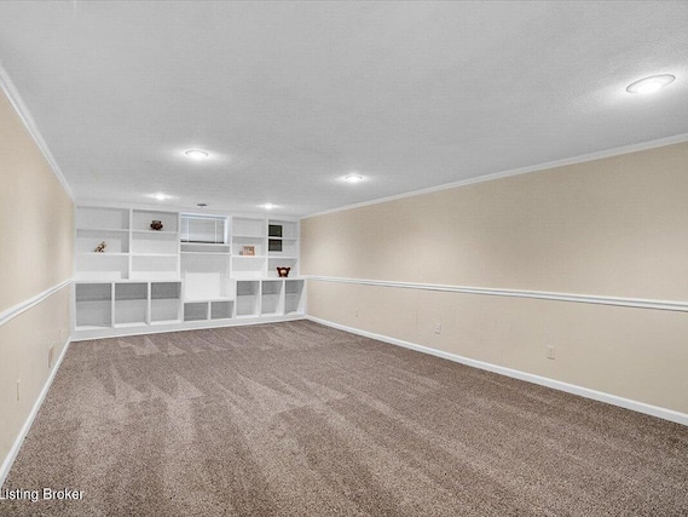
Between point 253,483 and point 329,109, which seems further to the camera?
point 329,109

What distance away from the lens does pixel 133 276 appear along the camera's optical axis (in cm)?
623

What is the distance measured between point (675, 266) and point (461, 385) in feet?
6.56

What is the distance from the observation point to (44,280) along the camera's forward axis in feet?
10.5

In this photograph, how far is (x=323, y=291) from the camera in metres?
7.19

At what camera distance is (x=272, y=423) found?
9.04 feet

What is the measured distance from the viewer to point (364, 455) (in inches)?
91.4

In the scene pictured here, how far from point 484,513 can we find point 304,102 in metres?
2.42

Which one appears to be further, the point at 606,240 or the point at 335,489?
the point at 606,240

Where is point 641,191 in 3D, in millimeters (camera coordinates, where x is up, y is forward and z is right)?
(548, 3134, 2449)

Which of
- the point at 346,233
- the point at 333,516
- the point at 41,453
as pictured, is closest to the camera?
the point at 333,516

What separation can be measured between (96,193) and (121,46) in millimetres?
4492

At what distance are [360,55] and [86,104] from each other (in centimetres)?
179

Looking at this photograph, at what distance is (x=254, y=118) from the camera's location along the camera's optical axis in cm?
252

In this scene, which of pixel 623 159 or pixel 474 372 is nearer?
pixel 623 159

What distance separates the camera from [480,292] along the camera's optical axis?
437 centimetres

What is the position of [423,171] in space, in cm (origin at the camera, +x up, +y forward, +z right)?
(94, 406, 86)

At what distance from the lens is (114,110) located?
7.82 feet

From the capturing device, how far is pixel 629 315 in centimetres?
321

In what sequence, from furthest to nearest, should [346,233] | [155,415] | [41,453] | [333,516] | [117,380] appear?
[346,233], [117,380], [155,415], [41,453], [333,516]

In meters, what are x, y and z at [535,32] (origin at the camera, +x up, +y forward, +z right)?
(0.95, 1.59, 0.80)

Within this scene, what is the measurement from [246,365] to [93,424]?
178 centimetres

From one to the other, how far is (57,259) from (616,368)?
5617 millimetres
